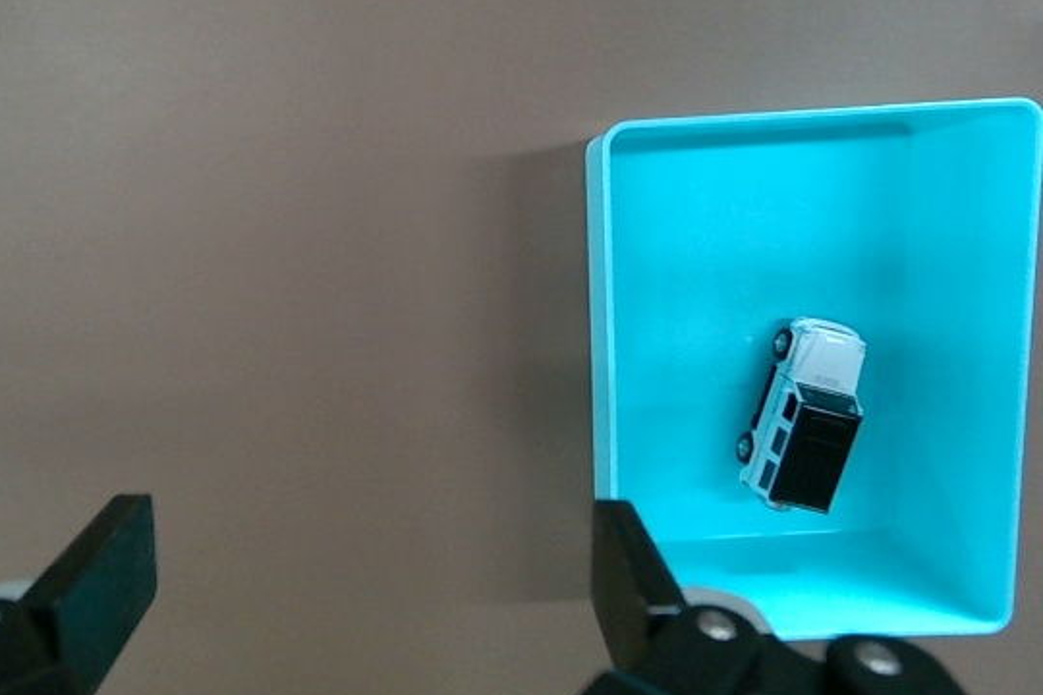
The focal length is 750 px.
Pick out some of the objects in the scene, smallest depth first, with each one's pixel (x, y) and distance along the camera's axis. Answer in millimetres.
1. white toy car: [806, 421], 484 mm
2. blue plastic bin: [912, 226], 513 mm

